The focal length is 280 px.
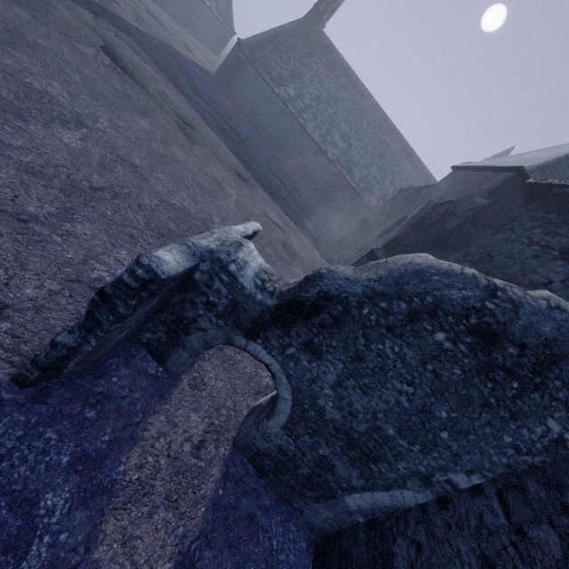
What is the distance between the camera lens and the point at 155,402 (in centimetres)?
362

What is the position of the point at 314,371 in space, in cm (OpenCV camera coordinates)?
(36, 103, 339)

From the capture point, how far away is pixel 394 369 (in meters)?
3.11

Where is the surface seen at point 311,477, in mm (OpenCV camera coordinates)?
(369, 2628, 3867)

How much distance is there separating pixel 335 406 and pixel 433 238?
9.55 m

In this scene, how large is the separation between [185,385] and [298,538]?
2.64m

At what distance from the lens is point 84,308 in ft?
12.0

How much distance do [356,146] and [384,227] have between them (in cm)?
1226

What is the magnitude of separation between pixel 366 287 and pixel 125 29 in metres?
16.8

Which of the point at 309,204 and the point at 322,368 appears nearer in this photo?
the point at 322,368

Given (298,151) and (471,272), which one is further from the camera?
(298,151)

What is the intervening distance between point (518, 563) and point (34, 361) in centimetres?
479

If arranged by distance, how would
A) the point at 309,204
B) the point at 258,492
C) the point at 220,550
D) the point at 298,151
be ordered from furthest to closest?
the point at 298,151, the point at 309,204, the point at 258,492, the point at 220,550

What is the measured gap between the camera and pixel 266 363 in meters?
3.56

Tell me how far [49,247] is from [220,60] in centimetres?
4064

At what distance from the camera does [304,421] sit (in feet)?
11.9

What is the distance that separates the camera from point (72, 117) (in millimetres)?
5902

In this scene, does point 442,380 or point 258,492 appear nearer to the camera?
point 442,380

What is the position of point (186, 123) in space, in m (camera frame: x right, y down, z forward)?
(-3.82, -6.27, 11.05)

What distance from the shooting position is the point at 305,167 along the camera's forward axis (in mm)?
24719

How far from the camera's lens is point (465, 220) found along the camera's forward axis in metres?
10.5

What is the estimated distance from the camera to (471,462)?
317 cm

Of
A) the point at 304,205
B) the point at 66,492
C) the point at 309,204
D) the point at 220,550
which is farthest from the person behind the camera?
the point at 309,204
